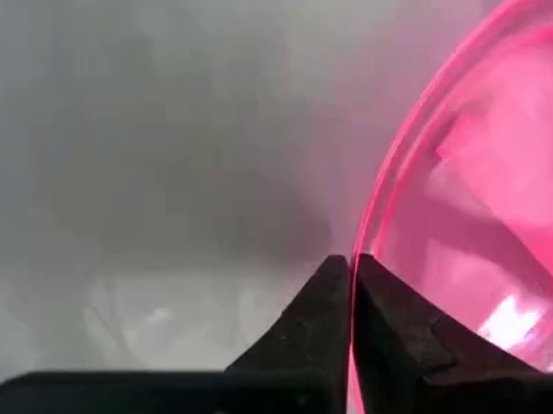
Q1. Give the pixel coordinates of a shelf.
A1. I can't spot any shelf.

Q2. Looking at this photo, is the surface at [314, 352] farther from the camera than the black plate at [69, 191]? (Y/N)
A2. I don't see a black plate.

